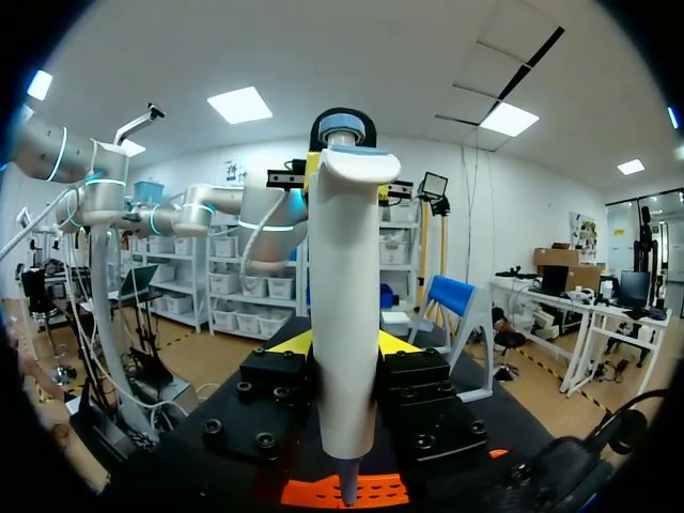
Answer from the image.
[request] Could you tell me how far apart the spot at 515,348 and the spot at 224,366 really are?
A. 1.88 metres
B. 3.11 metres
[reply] B.
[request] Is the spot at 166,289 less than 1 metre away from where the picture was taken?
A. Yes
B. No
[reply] B.
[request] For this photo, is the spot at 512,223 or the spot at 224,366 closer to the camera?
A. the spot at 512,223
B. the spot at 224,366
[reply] B.
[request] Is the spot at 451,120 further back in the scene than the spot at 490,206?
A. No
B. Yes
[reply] A.
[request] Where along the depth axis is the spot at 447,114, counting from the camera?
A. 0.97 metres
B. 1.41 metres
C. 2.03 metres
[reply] C.
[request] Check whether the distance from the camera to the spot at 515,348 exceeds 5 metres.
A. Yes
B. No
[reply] B.
